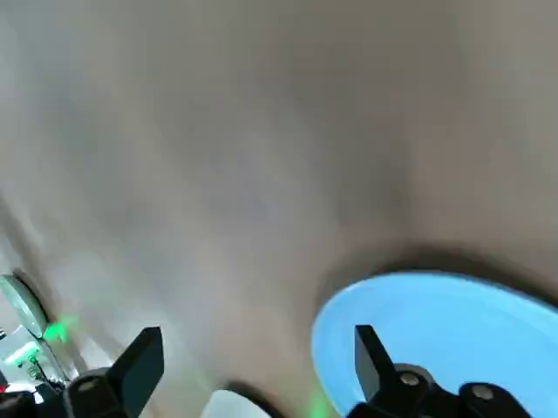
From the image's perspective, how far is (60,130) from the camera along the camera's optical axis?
40.3 centimetres

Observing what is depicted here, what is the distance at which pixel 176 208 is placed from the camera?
0.331 metres

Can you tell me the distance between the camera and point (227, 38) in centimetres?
21.7

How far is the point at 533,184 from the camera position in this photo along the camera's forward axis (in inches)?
6.10

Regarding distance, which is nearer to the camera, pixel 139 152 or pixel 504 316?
pixel 504 316

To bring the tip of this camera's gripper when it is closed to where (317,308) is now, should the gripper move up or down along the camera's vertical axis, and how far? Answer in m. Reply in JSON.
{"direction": "down", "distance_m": 0.025}

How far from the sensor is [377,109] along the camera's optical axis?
0.181 metres

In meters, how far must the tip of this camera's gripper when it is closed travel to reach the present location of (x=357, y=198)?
0.101

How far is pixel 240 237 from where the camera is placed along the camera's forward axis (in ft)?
0.961

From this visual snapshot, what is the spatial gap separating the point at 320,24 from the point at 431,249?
14.1 centimetres

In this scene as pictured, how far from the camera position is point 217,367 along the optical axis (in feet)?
1.403

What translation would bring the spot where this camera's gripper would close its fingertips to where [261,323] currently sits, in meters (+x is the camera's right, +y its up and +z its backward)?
(-0.009, -0.056, -0.174)

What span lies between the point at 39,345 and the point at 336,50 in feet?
4.157

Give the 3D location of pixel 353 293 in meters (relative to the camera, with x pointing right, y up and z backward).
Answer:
(0.047, -0.053, -0.215)

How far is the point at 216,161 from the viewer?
27.0 cm

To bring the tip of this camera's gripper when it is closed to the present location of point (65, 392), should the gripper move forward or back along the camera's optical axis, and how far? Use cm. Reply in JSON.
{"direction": "back", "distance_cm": 6.0}

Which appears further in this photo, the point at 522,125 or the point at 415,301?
the point at 415,301

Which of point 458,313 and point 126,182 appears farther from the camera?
point 126,182

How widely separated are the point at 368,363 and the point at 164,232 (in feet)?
0.964

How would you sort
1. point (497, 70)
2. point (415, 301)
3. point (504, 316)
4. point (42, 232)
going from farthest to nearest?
point (42, 232), point (415, 301), point (504, 316), point (497, 70)

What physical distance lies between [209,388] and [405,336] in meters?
0.345

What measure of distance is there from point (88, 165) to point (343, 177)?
330mm

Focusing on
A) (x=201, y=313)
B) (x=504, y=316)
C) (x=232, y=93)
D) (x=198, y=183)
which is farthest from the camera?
(x=201, y=313)

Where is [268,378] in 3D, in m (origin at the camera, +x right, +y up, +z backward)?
(-0.013, -0.184, -0.367)

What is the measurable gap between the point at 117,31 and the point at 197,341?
0.352 m

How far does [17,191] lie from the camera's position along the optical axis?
1.941 ft

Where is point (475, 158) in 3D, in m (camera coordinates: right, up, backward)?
(0.096, 0.026, -0.164)
